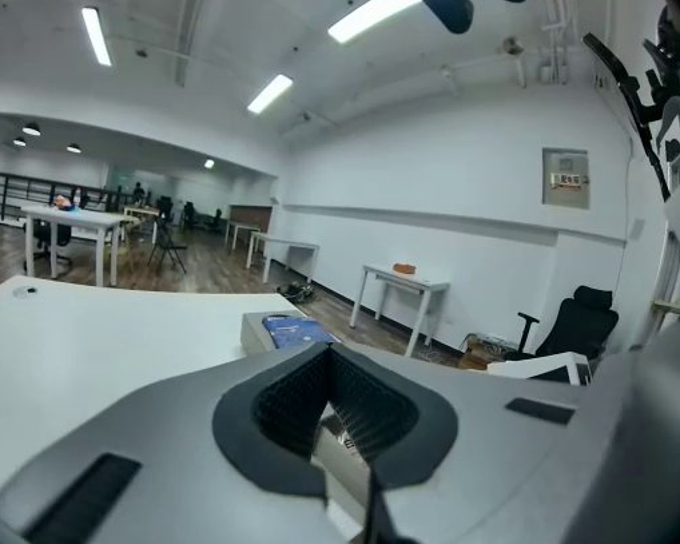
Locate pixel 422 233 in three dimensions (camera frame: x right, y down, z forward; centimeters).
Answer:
(99.7, -44.7, 231.5)

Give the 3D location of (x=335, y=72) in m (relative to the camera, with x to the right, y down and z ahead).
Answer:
(-0.012, -2.785, 2.051)

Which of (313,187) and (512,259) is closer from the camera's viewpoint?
(512,259)

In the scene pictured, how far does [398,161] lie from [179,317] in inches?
110.19

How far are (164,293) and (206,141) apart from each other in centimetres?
434.6

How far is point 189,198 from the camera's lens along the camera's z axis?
4.833 meters

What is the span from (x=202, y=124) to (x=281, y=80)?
2364 millimetres

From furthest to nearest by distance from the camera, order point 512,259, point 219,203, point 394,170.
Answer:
1. point 219,203
2. point 394,170
3. point 512,259

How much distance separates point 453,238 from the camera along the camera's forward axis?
2070 mm

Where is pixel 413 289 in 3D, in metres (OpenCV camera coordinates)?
(0.701, 0.174, 1.904)

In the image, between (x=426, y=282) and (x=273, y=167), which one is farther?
(x=273, y=167)

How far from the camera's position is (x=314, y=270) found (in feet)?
12.188

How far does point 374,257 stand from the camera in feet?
9.208

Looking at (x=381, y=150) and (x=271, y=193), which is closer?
(x=381, y=150)

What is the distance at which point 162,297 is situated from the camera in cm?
40.2

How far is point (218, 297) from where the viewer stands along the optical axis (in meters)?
0.516

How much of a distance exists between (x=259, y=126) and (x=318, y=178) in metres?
2.057

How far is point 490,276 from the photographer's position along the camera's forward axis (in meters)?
1.816

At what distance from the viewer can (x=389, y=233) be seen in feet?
8.648

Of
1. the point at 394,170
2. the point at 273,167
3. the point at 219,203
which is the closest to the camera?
the point at 394,170

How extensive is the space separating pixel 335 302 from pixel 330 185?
200.0 centimetres

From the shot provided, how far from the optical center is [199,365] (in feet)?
0.873

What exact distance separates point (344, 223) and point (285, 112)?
8.712 ft
